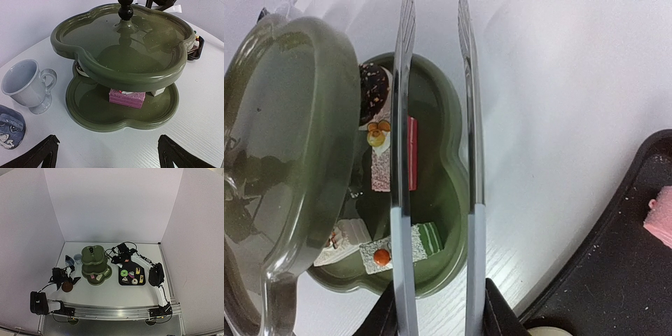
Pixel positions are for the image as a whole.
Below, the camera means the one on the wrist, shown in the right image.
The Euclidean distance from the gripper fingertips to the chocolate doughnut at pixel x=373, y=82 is 7.1 in.
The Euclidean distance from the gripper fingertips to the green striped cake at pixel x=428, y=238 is 3.6 in.
